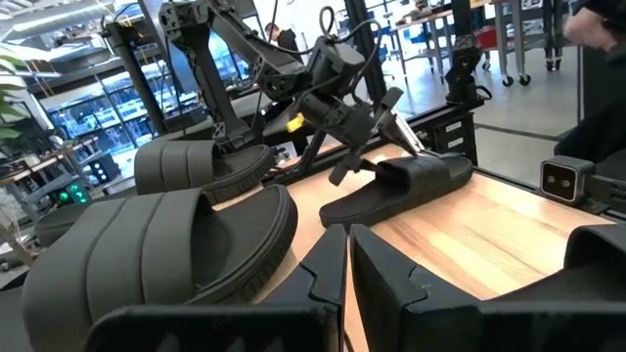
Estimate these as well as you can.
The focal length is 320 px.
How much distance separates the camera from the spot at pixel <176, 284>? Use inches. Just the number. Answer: 5.7
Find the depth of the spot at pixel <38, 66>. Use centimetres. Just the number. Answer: 402.3
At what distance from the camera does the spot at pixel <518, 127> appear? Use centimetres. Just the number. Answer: 275.2
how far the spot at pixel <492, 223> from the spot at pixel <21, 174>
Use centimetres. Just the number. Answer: 451.1
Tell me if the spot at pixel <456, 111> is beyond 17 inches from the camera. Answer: Yes.
